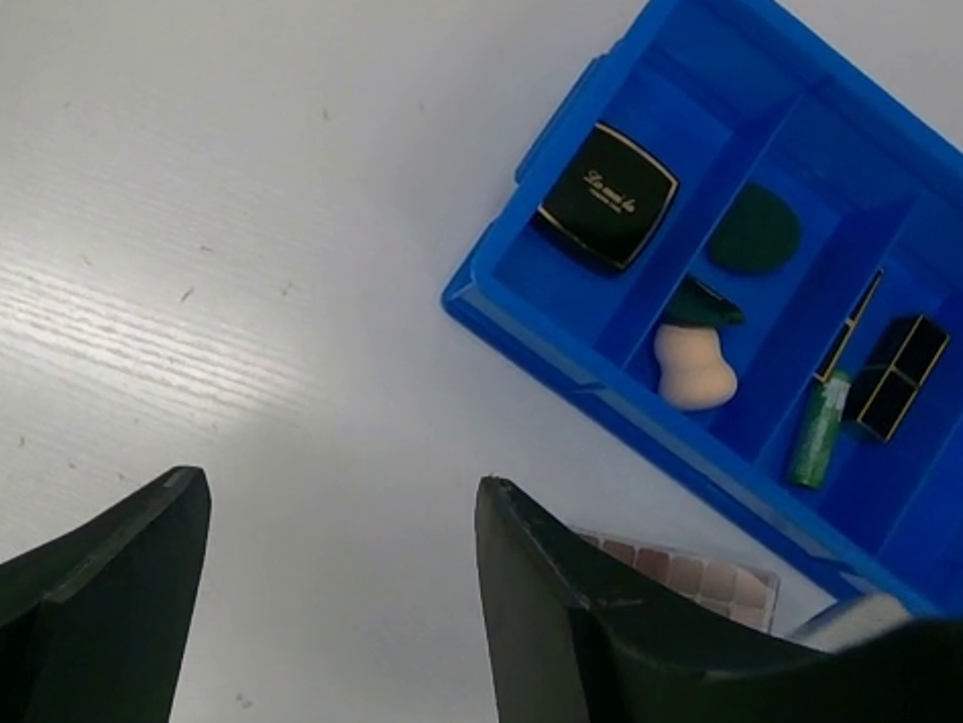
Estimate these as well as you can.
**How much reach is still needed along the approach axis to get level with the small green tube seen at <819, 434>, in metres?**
0.182 m ahead.

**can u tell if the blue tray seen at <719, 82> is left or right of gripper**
From what I can see, right.

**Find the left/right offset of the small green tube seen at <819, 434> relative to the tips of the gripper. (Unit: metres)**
0.252 m right to line up with the small green tube seen at <819, 434>.

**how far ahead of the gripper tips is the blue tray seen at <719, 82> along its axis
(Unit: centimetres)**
Still 31.6 cm.

